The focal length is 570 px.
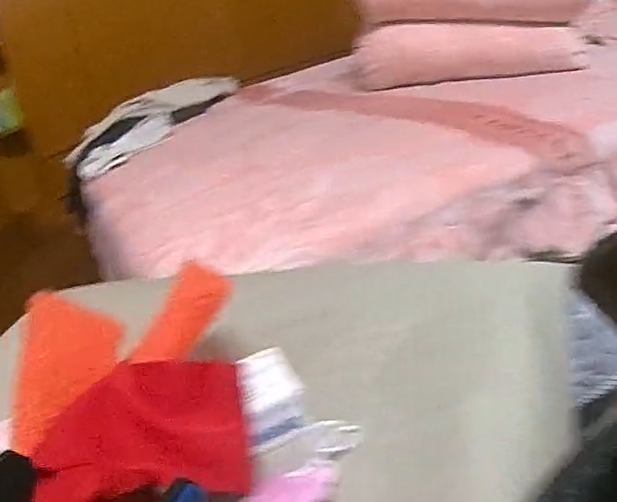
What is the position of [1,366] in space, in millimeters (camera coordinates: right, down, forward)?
(-333, 108, 530)

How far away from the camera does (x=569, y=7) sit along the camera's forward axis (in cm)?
121.5

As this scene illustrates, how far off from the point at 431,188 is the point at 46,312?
59.6 cm

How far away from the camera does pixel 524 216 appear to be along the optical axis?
852 mm

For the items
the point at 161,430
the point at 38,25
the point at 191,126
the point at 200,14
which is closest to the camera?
the point at 161,430

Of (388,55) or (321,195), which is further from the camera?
(388,55)

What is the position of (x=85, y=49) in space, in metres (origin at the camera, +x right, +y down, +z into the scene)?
(-1.290, -1.129, 2.867)

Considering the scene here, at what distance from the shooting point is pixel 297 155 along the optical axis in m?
1.053

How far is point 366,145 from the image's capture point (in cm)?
102.0

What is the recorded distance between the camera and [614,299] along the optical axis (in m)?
0.986

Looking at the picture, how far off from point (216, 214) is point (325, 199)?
0.171 m

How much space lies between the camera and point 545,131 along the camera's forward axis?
3.019ft

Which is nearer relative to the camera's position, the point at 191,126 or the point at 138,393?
the point at 138,393

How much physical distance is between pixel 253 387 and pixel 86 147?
1619 mm

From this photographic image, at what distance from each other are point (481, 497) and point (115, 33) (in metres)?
3.222

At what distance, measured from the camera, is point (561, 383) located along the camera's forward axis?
326 millimetres

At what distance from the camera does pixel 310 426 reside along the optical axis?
332 millimetres

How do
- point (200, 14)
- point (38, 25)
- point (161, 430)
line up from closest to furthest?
1. point (161, 430)
2. point (38, 25)
3. point (200, 14)

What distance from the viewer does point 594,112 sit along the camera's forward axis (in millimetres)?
988

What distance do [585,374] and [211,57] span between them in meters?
3.157

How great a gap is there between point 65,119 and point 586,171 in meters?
2.829

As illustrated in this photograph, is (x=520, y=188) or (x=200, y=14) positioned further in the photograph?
(x=200, y=14)

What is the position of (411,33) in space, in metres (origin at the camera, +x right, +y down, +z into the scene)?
(0.242, -0.565, 1.372)
